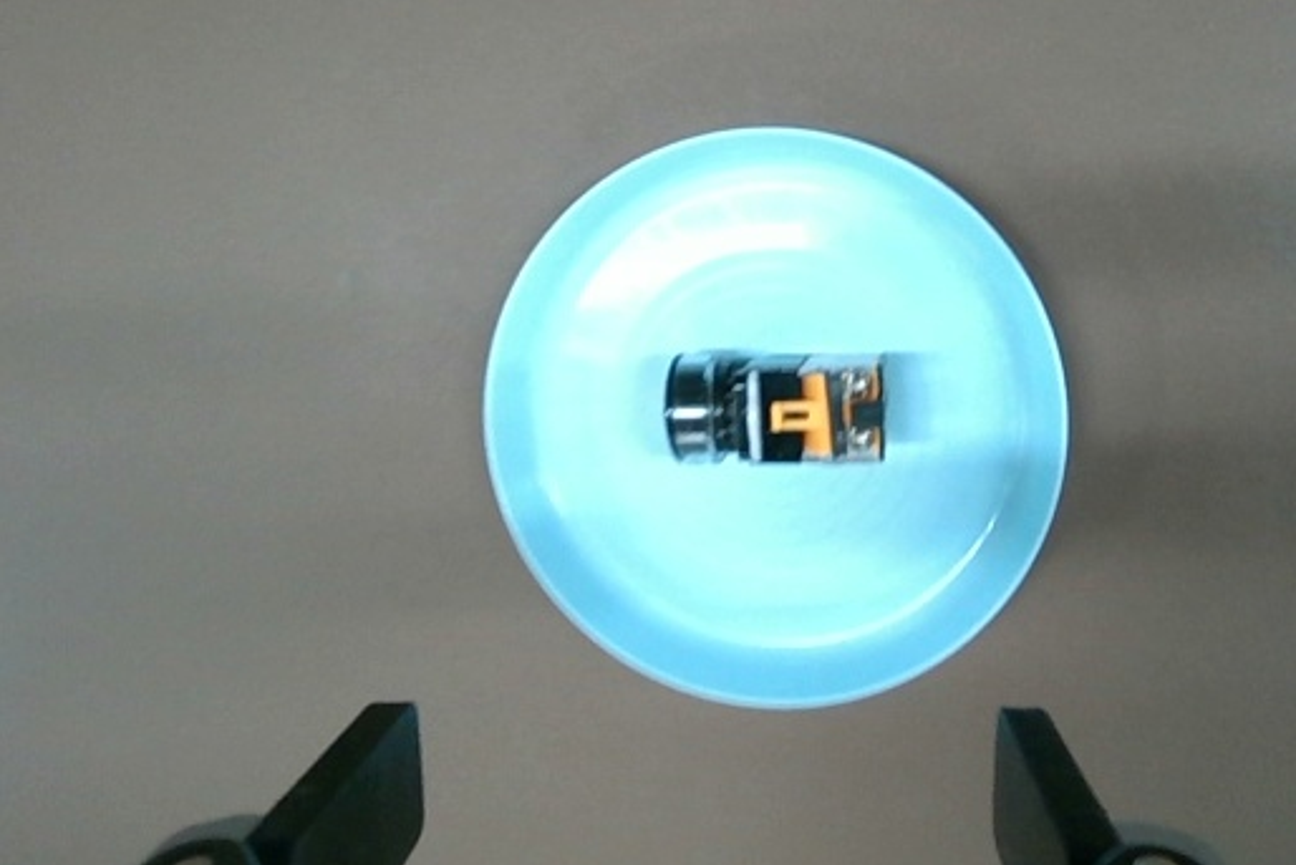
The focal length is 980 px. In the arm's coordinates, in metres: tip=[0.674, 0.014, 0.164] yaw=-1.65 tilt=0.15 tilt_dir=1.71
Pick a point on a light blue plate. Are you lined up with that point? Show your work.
Light blue plate: at (752, 583)
Going straight down, the gripper lands at: (809, 523)
Offset right in the image ≈ -0.019 m
Offset up in the image ≈ -0.021 m
Image right, in the arm's axes = (cos(yaw), sin(yaw)) = (cos(-1.65), sin(-1.65)) = (-0.079, -0.997)
Image up, in the arm's axes = (-sin(yaw), cos(yaw)) = (0.997, -0.079)
Move = offset right * image right + offset up * image up = -0.019 * (-0.079, -0.997) + (-0.021) * (0.997, -0.079) = (-0.019, 0.021) m
Target = tip + move = (0.674, 0.014) + (-0.019, 0.021) = (0.655, 0.035) m
Distance to move = sqrt((-0.019)^2 + 0.021^2) = 0.028 m
Lined up (within 0.02 m)? 0.028 >= 0.02, so no
